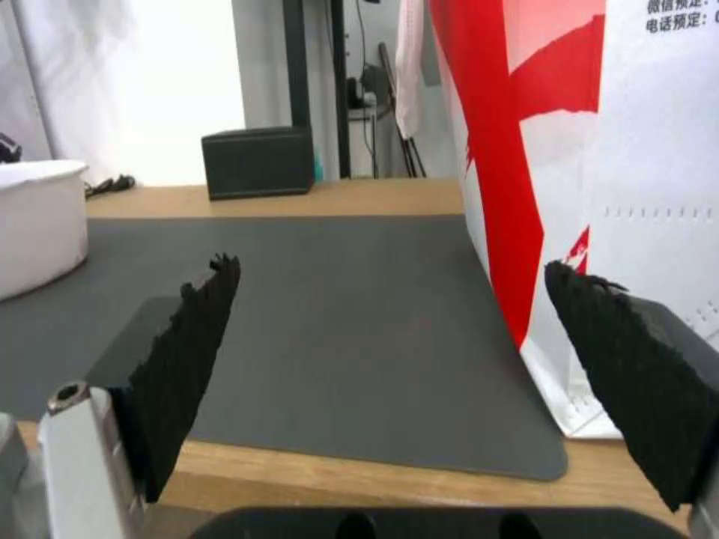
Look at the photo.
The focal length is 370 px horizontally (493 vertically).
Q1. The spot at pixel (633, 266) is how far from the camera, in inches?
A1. 7.3

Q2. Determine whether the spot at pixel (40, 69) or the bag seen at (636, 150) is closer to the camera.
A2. bag seen at (636, 150)

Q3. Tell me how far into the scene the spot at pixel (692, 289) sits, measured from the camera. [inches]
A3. 7.2

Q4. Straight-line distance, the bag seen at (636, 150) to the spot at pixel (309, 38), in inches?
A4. 51.7

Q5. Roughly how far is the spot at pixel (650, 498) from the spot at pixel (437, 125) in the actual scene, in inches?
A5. 116.7

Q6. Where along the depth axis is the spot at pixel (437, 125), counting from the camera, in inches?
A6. 115.9

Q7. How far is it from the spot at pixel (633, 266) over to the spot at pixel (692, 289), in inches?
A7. 1.1

